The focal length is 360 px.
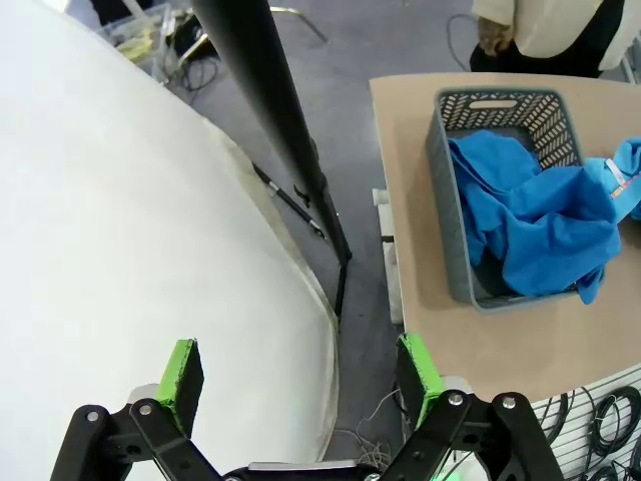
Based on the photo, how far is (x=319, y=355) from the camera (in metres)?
1.124

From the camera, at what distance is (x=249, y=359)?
1.802 ft

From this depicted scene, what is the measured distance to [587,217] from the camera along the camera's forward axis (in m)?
0.411

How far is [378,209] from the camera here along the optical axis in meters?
1.459

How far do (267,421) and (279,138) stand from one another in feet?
1.715

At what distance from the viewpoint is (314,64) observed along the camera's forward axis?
1.563 meters

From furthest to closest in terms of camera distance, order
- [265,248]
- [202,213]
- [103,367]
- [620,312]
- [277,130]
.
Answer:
1. [265,248]
2. [202,213]
3. [620,312]
4. [103,367]
5. [277,130]

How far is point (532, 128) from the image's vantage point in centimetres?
53.6

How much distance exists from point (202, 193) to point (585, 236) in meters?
0.775

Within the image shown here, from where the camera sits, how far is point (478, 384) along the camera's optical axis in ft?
1.686

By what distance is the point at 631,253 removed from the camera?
20.16 inches

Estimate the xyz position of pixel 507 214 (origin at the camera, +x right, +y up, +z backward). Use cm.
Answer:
(23.4, 3.4, -41.2)

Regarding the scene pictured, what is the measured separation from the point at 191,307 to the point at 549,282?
48.0cm

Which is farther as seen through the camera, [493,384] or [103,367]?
[493,384]

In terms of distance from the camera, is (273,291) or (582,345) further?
(273,291)

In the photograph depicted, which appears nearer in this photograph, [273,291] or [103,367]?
[103,367]

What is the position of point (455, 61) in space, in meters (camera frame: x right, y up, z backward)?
(0.648, 0.861, -1.506)

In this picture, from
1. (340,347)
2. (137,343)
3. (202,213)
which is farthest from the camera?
(340,347)

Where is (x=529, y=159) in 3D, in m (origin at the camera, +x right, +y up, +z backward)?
(0.305, 0.120, -0.459)

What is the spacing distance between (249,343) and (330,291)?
877 millimetres

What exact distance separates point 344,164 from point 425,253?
100.4cm

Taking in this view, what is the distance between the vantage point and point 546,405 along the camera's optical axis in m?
0.620

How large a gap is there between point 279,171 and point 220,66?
2.183 ft
